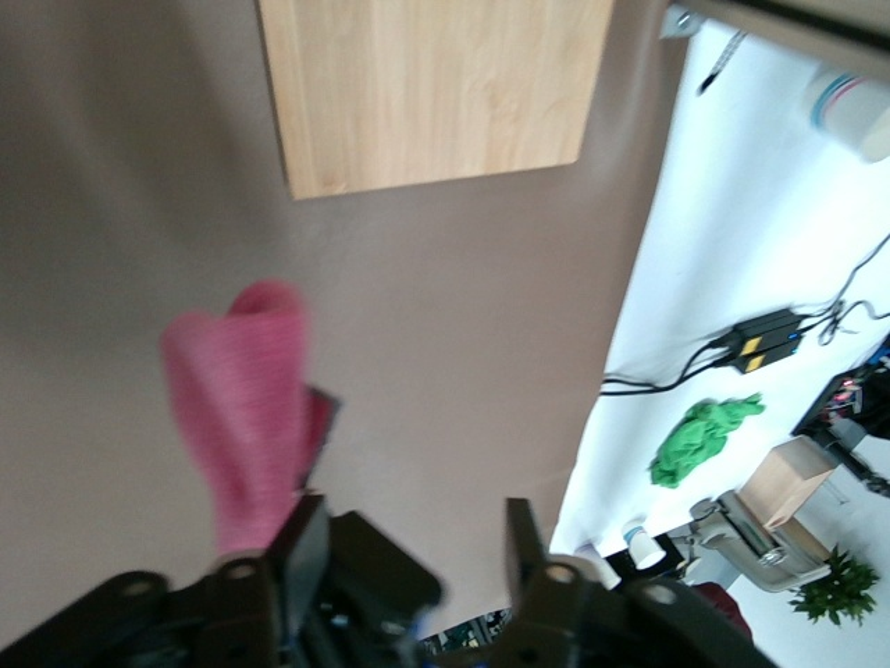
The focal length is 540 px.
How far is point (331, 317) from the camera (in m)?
0.48
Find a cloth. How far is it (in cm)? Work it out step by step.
Location: (700, 437)
Endpoints: (652, 479), (737, 399)
Apparent span = sqrt((737 - 652)^2 + (479 - 399)^2) = 117 px
True span ≈ 21.0 cm
Distance from the camera = focal length * true span / apparent span = 540 * 21.0 / 117 = 96.9 cm
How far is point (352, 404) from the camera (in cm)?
56.8
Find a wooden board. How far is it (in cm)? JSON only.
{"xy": [397, 91], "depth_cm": 37.0}
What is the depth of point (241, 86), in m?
0.34
